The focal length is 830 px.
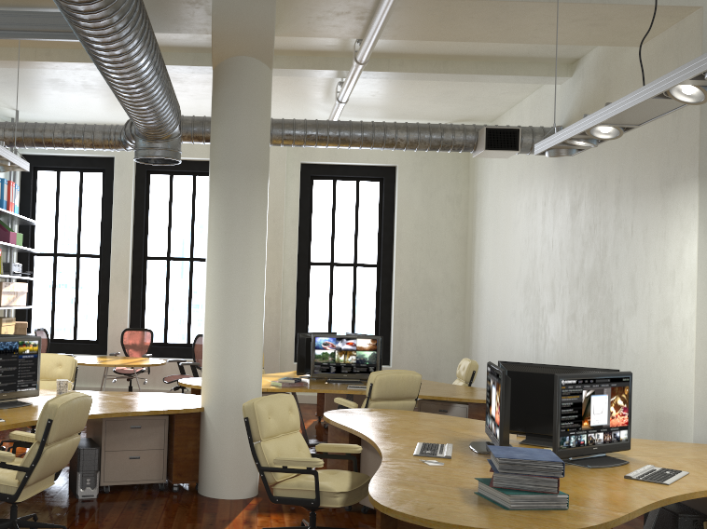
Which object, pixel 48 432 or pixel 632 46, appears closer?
pixel 48 432

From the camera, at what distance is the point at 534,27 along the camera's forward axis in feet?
24.9

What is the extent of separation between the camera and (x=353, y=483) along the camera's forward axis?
17.8ft

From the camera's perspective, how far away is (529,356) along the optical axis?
10.8m

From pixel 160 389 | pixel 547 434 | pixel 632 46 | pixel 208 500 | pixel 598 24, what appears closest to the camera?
pixel 547 434

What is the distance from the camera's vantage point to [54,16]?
6921 mm

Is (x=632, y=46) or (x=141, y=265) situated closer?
(x=632, y=46)

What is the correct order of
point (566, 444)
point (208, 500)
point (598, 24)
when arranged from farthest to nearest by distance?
point (598, 24), point (208, 500), point (566, 444)

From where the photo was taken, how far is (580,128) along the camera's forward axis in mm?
5912

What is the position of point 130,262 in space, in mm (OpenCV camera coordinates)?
(-3652, -43, 13207)

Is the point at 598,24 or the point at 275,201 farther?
the point at 275,201

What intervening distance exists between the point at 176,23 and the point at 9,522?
4520 millimetres

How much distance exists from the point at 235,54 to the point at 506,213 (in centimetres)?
597

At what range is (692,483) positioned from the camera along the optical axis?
486cm

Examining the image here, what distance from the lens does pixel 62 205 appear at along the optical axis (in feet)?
61.2

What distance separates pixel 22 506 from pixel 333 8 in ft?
15.6

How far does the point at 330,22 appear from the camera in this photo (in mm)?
7394

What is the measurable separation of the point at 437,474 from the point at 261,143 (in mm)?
3420

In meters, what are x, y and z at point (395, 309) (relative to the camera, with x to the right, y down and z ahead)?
(0.67, 0.74, 13.72)

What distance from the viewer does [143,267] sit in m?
13.5

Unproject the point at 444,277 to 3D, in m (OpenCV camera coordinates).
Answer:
(1.45, 0.21, 13.84)

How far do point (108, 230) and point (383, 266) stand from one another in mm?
4612

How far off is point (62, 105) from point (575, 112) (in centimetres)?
707
